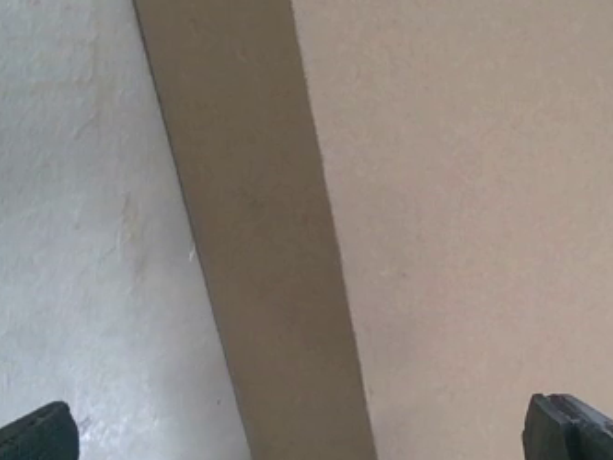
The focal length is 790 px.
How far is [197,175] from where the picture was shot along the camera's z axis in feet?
0.698

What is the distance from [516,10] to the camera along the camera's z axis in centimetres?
20.9

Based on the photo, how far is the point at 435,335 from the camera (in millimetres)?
202

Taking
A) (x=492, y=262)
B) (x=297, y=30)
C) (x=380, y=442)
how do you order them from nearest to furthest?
(x=297, y=30) → (x=380, y=442) → (x=492, y=262)

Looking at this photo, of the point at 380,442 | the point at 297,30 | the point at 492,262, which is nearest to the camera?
the point at 297,30

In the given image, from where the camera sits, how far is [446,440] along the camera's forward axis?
0.208 meters

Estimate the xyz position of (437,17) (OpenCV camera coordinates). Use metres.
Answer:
(0.031, -0.051, 0.190)

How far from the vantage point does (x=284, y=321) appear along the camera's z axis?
0.204 m

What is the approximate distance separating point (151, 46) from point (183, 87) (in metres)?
0.015

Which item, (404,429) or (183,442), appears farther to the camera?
(183,442)

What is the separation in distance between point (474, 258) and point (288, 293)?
0.166 ft

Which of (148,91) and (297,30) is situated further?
(148,91)

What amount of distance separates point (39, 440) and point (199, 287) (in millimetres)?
102

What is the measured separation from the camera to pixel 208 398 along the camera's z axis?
234 millimetres

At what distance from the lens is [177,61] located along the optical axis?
20.3cm

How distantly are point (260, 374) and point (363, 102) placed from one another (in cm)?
8.6

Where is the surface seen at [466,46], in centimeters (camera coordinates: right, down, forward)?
(4.0, -4.6, 19.8)

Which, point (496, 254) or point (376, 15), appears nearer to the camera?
point (376, 15)

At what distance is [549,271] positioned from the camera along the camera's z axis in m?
0.232

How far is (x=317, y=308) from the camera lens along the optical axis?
0.630 feet

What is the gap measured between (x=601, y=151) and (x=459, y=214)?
0.070 m

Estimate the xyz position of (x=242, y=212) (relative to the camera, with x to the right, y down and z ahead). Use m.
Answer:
(-0.016, -0.004, 0.203)

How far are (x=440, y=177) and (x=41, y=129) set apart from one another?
0.098 meters
